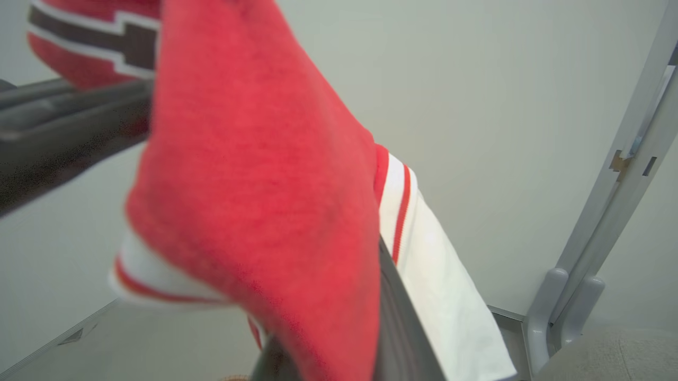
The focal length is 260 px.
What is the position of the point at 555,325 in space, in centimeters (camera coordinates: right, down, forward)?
(48.7, 30.3, 56.4)

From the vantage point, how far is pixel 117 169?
0.561 m

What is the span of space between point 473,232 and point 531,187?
5.93 inches

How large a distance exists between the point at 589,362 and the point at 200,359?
70.3 cm

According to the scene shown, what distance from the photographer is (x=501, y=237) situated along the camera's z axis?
0.564 metres

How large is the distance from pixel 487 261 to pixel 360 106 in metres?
0.462

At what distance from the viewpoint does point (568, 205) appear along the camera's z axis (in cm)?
48.9

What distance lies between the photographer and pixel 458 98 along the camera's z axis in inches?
19.74

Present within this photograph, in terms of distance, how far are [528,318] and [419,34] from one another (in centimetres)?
66.8

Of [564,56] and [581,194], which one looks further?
[581,194]

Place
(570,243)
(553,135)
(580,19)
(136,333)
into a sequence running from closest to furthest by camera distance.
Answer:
1. (580,19)
2. (553,135)
3. (570,243)
4. (136,333)

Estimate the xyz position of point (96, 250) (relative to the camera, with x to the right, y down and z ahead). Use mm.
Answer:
(-538, 132, 555)

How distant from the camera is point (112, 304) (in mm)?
608

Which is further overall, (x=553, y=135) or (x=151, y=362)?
(x=151, y=362)

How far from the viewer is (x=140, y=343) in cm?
60.5

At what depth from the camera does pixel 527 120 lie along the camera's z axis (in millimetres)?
467

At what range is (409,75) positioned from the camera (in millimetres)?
522

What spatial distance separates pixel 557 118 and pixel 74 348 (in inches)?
45.14

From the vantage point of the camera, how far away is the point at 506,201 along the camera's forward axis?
0.534m

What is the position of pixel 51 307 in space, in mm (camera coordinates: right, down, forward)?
(-590, 241, 497)

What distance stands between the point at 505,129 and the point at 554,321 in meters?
0.451

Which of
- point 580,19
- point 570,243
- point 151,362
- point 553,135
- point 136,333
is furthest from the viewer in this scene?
point 136,333
